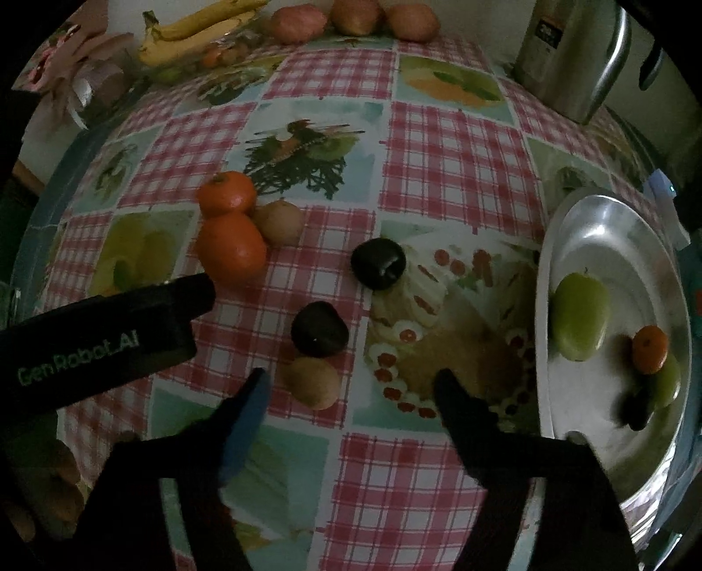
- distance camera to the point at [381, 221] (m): 0.154
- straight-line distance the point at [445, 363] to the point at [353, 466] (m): 0.073
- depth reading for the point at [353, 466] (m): 0.121
